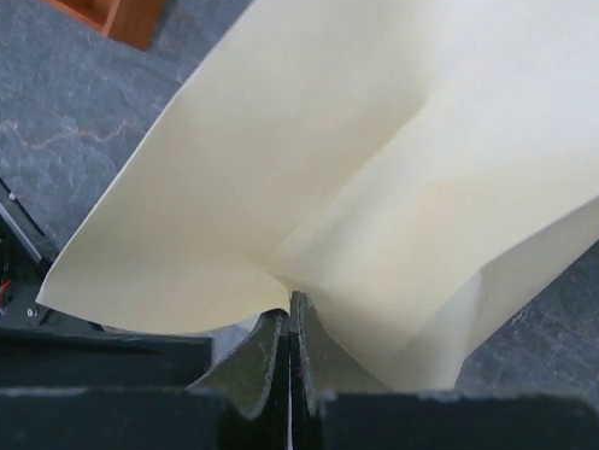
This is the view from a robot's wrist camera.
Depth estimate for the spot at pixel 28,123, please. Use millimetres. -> 528 mm
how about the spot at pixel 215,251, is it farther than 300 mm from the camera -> No
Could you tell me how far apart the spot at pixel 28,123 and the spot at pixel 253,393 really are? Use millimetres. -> 562 mm
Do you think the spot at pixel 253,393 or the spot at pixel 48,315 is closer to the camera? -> The spot at pixel 253,393
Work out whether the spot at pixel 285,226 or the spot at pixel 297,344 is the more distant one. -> The spot at pixel 285,226
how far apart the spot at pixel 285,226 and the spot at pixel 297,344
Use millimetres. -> 76 mm
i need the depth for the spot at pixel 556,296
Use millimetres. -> 331 mm
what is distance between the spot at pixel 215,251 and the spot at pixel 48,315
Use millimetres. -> 452 mm
